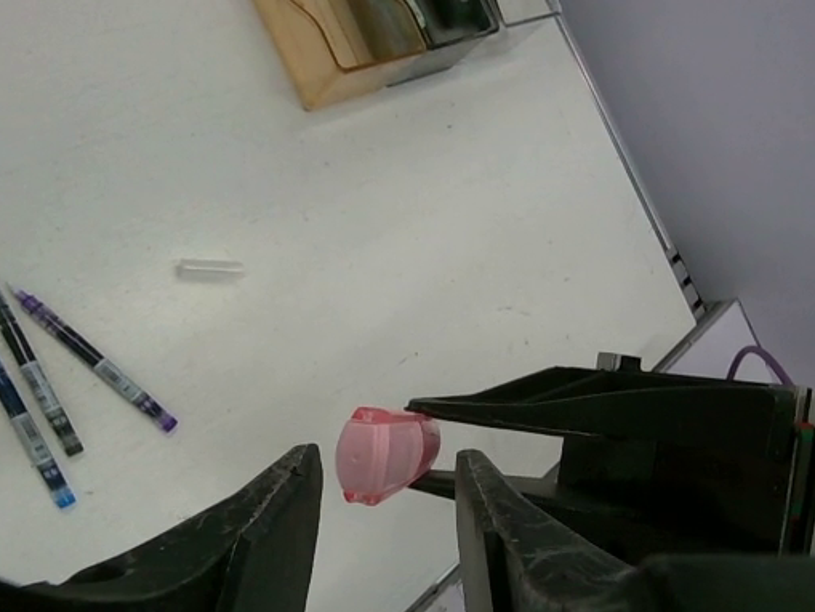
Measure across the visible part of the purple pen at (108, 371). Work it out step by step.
Actual size ≈ 12.1 cm
Endpoints: (11, 286), (173, 429)
Size in the image = √((173 - 11)² + (429 - 286)²) = 216 px
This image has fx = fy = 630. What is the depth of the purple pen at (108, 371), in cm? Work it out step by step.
Depth = focal length × actual size / size in the image = 630 × 12.1 / 216 = 35.3 cm
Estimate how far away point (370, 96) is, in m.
0.497
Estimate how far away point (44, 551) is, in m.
0.354
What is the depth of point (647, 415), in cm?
20.3
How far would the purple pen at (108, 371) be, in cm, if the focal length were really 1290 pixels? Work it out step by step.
Depth = focal length × actual size / size in the image = 1290 × 12.1 / 216 = 72.3 cm
